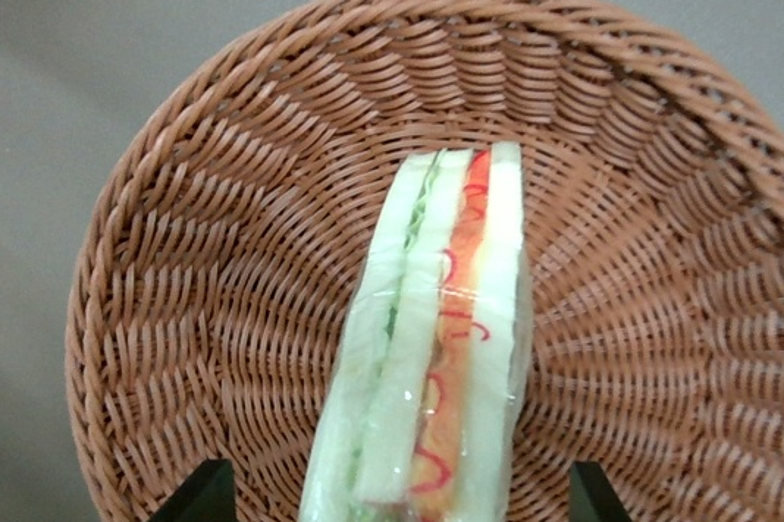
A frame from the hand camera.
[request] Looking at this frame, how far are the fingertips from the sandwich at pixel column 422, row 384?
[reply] The sandwich at pixel column 422, row 384 is 29 mm away.
